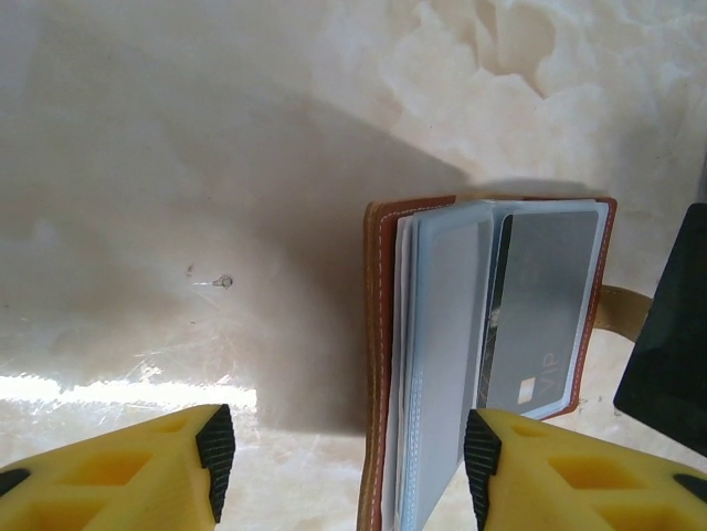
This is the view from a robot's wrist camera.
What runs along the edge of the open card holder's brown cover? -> A line of light-coloured stitching runs along its edge.
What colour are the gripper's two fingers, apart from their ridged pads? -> The gripper's fingers are yellow.
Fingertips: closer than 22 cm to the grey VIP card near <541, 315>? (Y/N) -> Y
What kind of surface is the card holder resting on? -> A glossy, cream, marble-look surface
